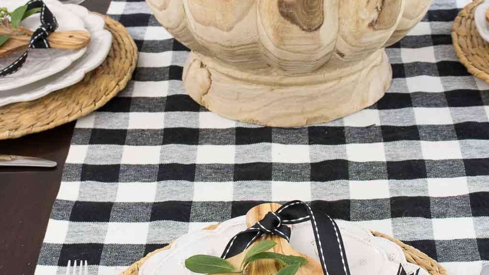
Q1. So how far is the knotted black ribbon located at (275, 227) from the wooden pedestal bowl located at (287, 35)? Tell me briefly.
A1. ~23.1 cm

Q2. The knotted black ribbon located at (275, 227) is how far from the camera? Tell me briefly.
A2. Roughly 108.8 cm.

